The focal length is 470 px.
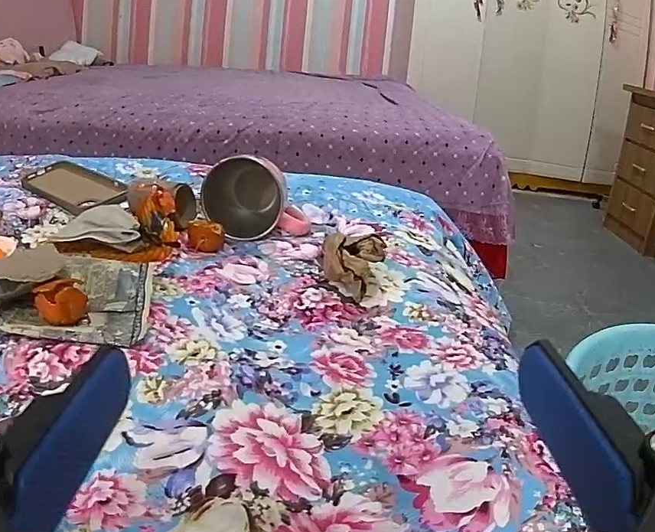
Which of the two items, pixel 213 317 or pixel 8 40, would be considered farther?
pixel 8 40

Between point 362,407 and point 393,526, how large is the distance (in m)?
0.075

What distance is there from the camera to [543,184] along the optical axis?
8.420 ft

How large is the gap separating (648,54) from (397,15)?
1.676 metres

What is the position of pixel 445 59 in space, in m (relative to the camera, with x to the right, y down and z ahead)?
(0.630, -1.071, 2.256)

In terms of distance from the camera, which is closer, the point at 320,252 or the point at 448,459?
the point at 448,459

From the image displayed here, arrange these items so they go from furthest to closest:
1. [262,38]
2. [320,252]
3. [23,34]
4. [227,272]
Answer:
[262,38], [23,34], [320,252], [227,272]

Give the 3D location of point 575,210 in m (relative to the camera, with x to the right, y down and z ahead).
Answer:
(1.366, -0.273, 2.329)

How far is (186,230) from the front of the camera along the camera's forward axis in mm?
432

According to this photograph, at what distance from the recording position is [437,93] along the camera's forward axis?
2.337 metres

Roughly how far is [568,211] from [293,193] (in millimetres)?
2215

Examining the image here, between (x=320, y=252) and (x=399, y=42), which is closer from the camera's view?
(x=320, y=252)

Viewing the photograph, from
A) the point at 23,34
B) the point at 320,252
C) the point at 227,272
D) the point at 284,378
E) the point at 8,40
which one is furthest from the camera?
the point at 23,34

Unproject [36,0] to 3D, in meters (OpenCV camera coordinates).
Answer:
(-1.756, -1.523, 2.085)

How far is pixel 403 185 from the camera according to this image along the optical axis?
3.688 feet

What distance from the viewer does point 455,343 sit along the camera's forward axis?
1.014ft

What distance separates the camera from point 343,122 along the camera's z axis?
44.14 inches

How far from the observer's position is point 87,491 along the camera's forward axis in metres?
0.177

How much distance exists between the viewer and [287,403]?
0.816ft

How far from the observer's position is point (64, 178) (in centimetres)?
49.9

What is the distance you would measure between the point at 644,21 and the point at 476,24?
119.9 centimetres

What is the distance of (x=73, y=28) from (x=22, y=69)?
1.080m

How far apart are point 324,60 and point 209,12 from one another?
0.820 meters
